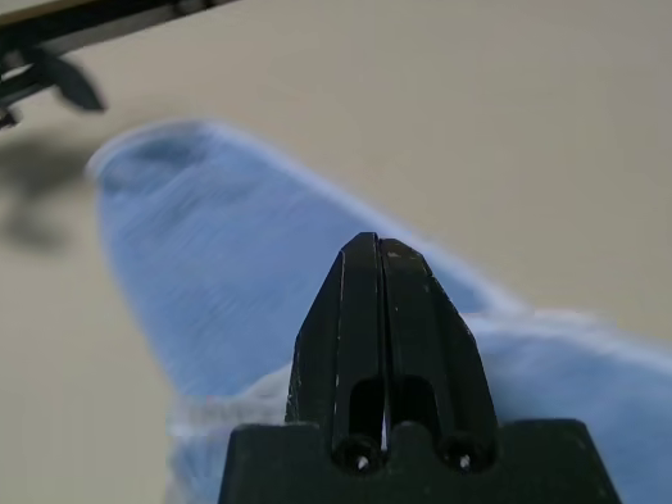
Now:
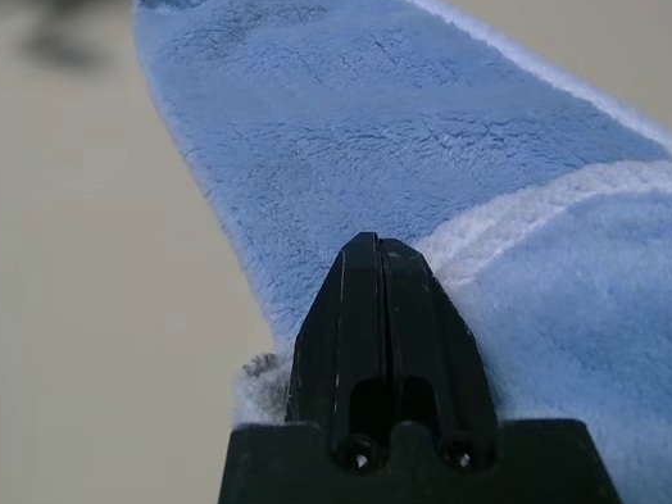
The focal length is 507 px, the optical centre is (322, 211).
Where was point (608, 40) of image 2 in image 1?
[446, 210]
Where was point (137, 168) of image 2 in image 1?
[89, 332]
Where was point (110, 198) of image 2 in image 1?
[66, 359]
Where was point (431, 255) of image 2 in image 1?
hidden
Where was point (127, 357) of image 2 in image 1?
[72, 496]
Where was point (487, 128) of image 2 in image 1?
hidden
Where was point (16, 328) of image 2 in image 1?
out of view
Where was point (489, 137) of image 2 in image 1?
hidden
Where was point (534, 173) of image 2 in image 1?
hidden
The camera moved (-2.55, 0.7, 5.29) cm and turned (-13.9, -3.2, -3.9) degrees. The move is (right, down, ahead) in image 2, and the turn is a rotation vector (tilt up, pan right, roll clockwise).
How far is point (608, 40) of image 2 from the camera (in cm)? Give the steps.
Match in image 1: (446, 210)
Lens distortion: small
With the camera's turn undone = (446, 210) rotated by (13.9, 3.2, 3.9) degrees = (485, 94)
Parallax in x = 485 - 608 = -123 px
Pixels from centre = 485 - 322 = 163 px
Depth = (focal length * move right - pixels from centre * move ahead) / parallax = (507 * (-2.55) - 163 * 5.29) / (-123) = (-1292.85 - 862.27) / (-123) = -2155.12 / (-123) = 17.5 cm
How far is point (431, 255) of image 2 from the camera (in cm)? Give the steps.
Match in image 1: hidden, so can't triangulate
Depth by eye ~ 11.8 cm
